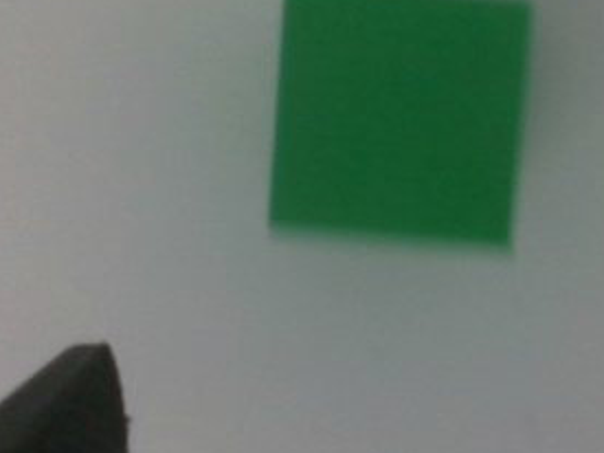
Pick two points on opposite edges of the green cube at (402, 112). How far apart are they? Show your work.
Real size ≈ 4.8 cm
Edges: (278, 102), (523, 123)
Apparent size = √((523 − 278)² + (123 − 102)²) = 246 px
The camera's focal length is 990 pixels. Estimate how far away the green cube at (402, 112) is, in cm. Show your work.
Depth = focal length × real size ÷ apparent size = 990 × 4.8 ÷ 246 = 19.3 cm
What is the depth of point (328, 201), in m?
0.193
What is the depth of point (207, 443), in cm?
25.5
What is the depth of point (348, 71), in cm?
19.1
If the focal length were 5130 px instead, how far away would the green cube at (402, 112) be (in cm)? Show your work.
Depth = focal length × real size ÷ apparent size = 5130 × 4.8 ÷ 246 = 100.1 cm
